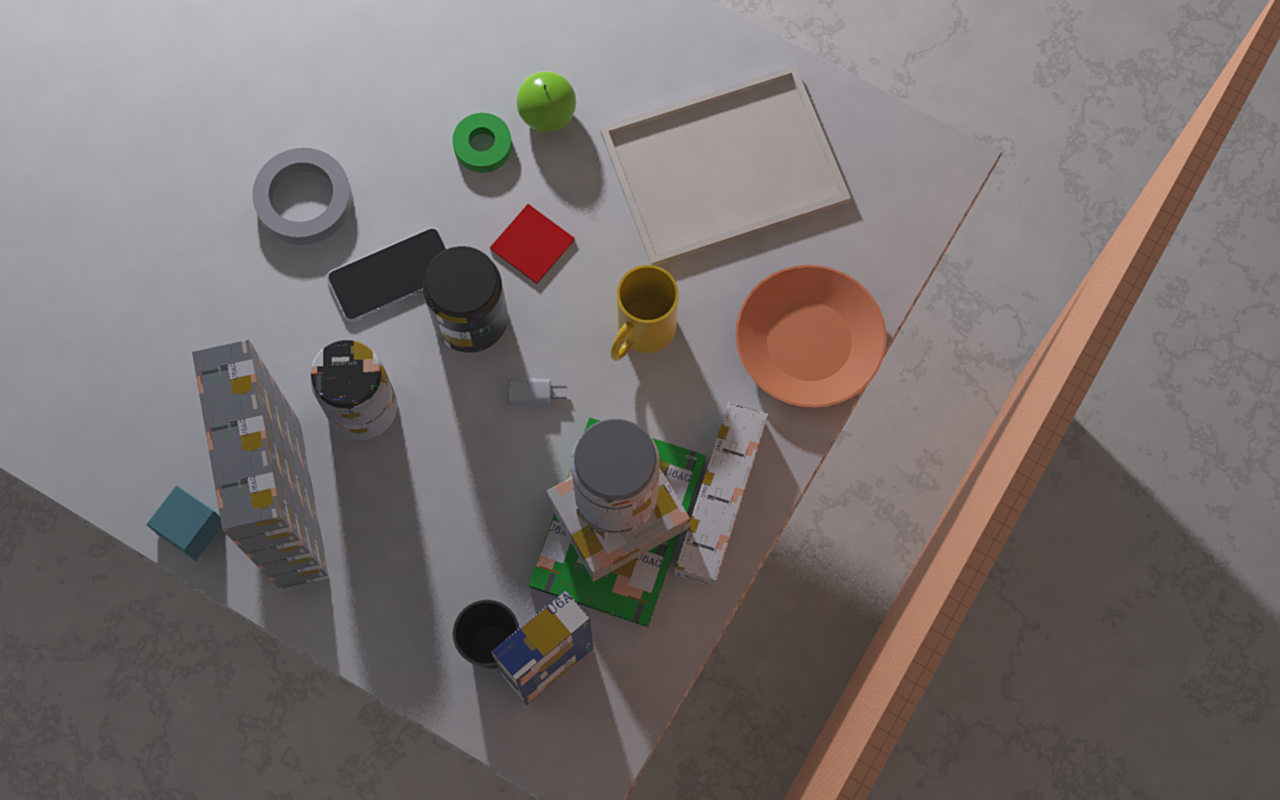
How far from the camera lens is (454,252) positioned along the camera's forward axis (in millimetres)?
1973

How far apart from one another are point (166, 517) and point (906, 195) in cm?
93.0

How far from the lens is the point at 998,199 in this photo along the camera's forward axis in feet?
9.20

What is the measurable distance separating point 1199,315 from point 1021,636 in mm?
581

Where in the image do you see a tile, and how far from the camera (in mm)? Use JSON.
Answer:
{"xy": [532, 243], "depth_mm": 2106}

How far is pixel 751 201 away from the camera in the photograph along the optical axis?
212.7 centimetres

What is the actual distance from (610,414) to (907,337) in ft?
2.70

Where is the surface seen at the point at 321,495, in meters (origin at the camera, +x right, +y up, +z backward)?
(-0.359, -0.108, -2.022)

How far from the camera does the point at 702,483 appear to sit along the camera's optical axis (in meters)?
1.99

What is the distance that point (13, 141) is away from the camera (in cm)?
214.9

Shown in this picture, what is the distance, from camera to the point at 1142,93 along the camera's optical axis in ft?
9.38

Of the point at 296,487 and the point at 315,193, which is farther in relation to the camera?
the point at 315,193

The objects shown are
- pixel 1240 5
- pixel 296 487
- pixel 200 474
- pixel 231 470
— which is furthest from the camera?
pixel 1240 5

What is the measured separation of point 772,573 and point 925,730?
12.29 inches

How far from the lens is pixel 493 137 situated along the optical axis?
2.15 m

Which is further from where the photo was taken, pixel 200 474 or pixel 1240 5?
pixel 1240 5

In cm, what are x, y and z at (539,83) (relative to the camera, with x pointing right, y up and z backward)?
(-11.8, 37.1, -210.3)

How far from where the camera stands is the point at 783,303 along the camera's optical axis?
2086 millimetres
